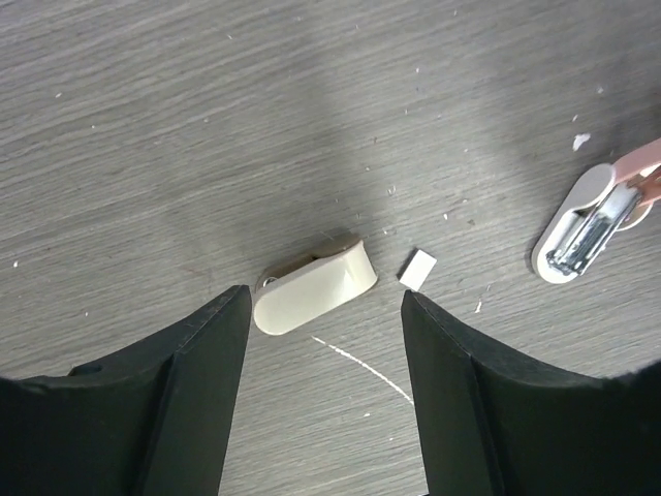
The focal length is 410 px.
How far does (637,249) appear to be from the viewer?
9.14 inches

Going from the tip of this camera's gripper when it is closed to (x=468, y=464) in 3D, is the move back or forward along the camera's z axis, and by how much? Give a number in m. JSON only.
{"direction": "back", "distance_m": 0.072}

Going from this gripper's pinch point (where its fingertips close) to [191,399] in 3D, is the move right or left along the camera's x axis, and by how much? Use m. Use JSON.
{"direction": "left", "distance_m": 0.027}

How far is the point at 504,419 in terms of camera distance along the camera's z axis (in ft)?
0.204

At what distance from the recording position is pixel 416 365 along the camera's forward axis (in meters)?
0.122

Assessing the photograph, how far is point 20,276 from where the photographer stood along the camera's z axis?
0.222m

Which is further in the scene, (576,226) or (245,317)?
(576,226)

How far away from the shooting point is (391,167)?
21.8cm

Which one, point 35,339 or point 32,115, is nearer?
point 32,115

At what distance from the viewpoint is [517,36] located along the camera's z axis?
207mm

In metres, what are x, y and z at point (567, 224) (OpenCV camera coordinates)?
(0.130, -0.014, 0.220)

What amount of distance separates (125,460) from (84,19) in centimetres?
21.8

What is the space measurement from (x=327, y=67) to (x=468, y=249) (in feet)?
0.407

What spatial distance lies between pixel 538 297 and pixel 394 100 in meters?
0.140

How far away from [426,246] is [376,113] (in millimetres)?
77

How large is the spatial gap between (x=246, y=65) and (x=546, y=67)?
157 mm

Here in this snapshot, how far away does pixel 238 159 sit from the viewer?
0.214 m

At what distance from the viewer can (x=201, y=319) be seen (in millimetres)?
107

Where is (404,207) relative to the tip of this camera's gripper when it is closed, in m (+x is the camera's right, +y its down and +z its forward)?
(0.042, -0.040, 0.073)

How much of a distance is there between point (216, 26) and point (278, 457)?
9.73 inches

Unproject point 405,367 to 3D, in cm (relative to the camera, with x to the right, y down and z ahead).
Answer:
(4.4, 7.0, 24.1)

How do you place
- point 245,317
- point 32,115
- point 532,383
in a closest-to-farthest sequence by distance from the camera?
point 532,383 → point 245,317 → point 32,115

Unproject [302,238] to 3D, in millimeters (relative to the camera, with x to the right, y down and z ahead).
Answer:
(-16, -6, 224)

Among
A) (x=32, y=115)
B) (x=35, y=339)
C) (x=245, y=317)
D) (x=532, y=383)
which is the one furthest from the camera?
(x=35, y=339)

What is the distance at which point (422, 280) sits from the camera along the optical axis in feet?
0.755

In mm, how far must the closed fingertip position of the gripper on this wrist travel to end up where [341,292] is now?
46

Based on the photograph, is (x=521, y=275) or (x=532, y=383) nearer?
(x=532, y=383)
